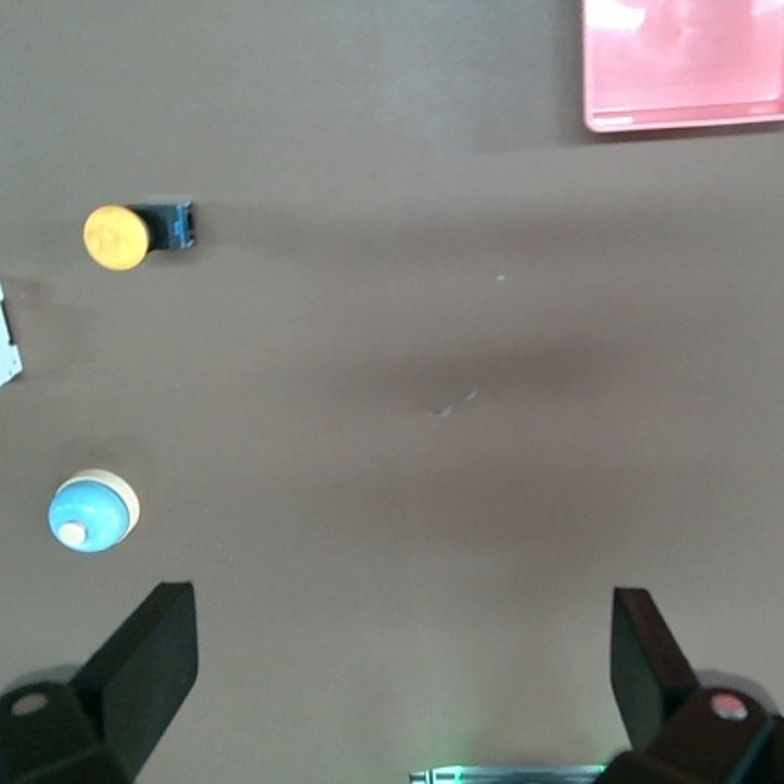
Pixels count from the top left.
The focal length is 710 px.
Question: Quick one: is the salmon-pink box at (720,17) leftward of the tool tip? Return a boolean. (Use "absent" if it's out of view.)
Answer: False

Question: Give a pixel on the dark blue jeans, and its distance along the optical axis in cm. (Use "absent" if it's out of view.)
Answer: absent

